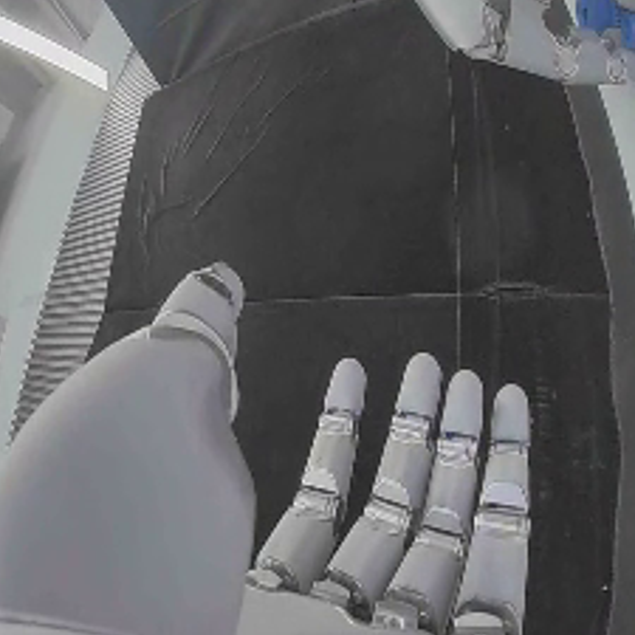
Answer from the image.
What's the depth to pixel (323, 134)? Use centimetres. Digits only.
98
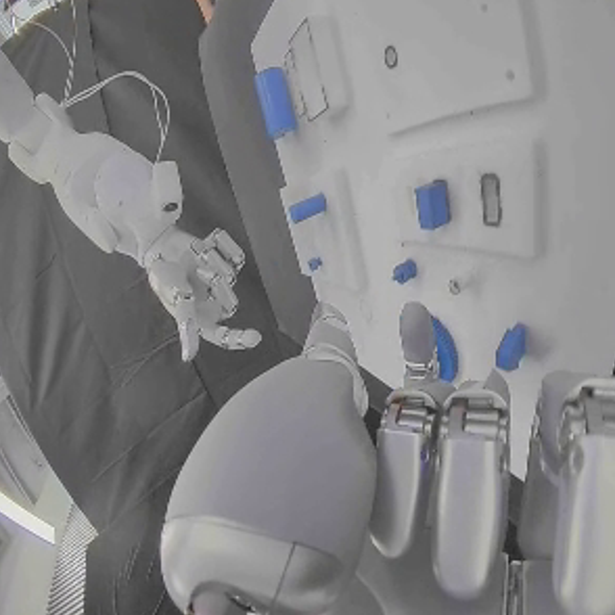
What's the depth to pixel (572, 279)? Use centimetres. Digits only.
11
